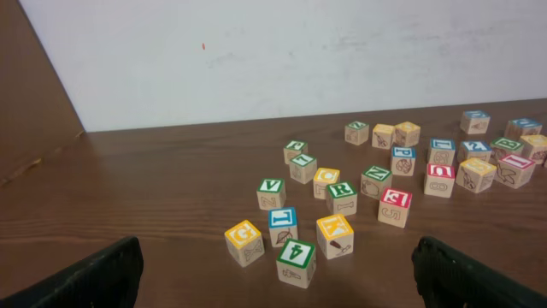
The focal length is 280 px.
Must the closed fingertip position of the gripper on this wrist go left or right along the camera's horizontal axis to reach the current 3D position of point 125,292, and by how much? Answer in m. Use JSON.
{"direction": "left", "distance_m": 0.046}

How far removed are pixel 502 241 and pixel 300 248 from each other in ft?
0.694

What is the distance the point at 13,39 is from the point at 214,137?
425mm

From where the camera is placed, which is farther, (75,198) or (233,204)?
(75,198)

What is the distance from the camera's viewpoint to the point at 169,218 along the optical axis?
14.74 inches

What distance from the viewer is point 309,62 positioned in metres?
0.566

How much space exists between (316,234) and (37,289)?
287 millimetres

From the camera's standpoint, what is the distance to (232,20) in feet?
1.757

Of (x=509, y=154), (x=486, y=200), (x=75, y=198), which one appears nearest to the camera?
(x=486, y=200)

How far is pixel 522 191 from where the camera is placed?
0.343 m

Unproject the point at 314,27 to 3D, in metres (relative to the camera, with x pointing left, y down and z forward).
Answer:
(-0.076, -0.244, 0.532)

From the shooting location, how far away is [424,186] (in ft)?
1.204

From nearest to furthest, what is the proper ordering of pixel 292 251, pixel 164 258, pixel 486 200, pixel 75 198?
pixel 292 251 < pixel 164 258 < pixel 486 200 < pixel 75 198

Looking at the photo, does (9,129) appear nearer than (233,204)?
No

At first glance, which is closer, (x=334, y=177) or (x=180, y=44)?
(x=334, y=177)

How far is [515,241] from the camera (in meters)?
0.283

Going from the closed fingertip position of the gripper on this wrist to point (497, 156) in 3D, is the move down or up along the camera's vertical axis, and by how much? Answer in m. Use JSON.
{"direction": "up", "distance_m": 0.031}

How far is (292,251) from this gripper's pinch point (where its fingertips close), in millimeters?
183

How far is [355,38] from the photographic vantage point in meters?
0.537

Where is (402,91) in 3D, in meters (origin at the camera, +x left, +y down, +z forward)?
(-0.268, -0.133, 0.581)

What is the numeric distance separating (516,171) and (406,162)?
125 millimetres

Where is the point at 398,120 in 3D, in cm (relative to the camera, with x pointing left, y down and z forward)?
(-24.6, -6.9, 55.2)

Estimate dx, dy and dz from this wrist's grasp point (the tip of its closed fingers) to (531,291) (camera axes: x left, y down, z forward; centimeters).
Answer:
(-5.6, -0.4, -3.5)

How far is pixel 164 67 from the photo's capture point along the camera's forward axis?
59.2cm

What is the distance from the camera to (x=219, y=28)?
1.790ft

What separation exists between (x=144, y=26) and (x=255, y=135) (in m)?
0.314

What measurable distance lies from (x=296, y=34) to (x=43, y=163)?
577 mm
